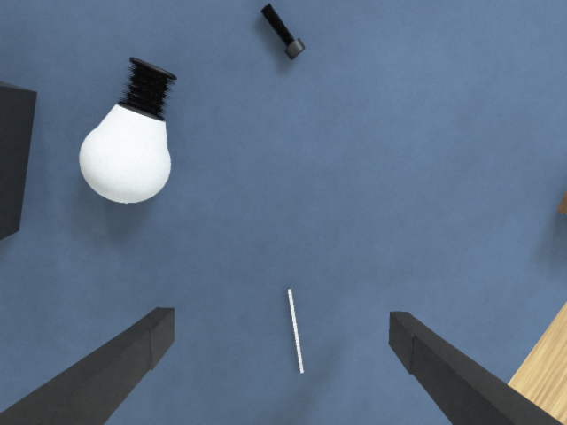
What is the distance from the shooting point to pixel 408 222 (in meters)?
0.17

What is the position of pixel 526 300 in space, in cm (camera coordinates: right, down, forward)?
(15.0, 5.4, 19.3)

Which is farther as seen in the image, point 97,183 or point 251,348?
point 251,348

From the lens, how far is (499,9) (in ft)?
0.47

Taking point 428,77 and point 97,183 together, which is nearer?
point 97,183

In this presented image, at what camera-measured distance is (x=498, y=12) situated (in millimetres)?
143

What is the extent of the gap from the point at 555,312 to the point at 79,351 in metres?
0.28

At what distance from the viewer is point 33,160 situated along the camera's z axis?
12.7 cm

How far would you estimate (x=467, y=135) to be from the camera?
0.16m

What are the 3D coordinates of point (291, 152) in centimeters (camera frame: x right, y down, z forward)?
(0.4, -2.8, 14.4)

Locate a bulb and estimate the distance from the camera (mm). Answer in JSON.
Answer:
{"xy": [131, 140], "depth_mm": 107}

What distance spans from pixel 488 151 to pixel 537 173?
3.4cm

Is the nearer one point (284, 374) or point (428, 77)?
point (428, 77)

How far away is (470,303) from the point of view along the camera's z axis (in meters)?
0.19

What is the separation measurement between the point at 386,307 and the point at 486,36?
0.470ft

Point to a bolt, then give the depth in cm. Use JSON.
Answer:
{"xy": [283, 32], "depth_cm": 12.5}

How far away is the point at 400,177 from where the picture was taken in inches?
6.17

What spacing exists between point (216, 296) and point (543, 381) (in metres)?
0.23

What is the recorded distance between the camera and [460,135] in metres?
0.16
